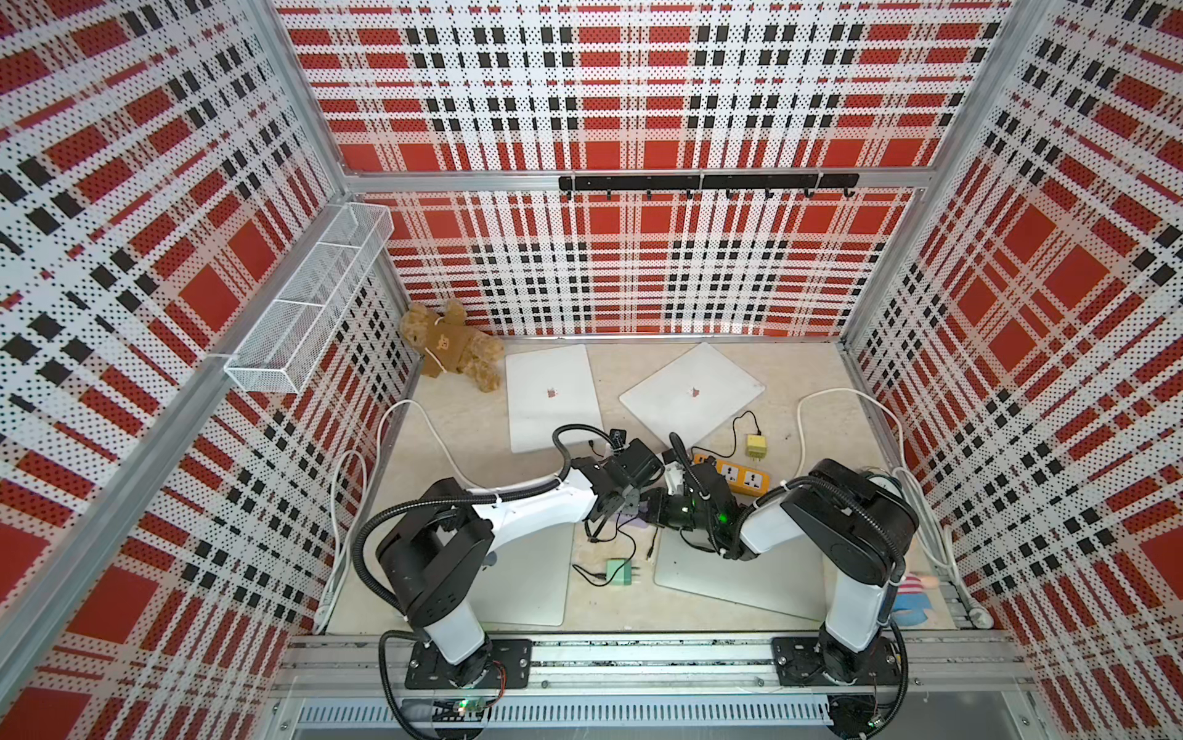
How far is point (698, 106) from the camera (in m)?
0.821
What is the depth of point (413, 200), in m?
0.960
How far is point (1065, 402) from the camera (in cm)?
67.5
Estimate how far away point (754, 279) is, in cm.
115.5
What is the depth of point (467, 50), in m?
0.753
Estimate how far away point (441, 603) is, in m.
0.454
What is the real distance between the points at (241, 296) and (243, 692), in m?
0.598
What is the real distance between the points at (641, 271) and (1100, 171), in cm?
79.4
